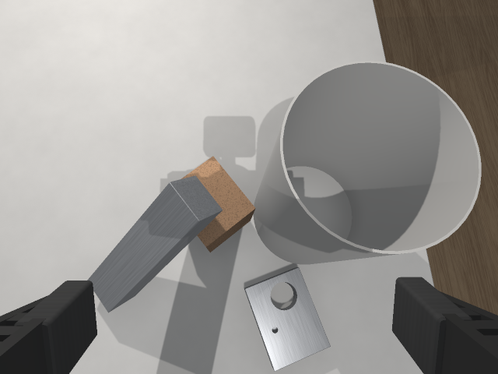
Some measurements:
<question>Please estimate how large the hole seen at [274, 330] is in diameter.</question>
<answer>0.7 centimeters.</answer>
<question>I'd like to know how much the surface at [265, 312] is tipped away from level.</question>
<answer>0°.</answer>
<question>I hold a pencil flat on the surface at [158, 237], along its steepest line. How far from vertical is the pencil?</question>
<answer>50°.</answer>
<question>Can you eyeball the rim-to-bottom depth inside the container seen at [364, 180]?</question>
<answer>22.3 centimeters.</answer>
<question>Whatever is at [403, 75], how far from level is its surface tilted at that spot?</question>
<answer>90°.</answer>
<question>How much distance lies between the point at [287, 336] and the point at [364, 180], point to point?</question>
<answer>20.0 centimeters.</answer>
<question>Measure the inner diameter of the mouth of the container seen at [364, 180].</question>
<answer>12.9 centimeters.</answer>
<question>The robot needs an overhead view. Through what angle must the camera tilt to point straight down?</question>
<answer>16°.</answer>
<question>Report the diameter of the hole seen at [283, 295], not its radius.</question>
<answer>3.2 centimeters.</answer>
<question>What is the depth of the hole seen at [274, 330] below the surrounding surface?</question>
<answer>1.0 centimeters.</answer>
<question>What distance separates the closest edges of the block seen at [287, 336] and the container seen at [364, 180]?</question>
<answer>0.5 centimeters.</answer>
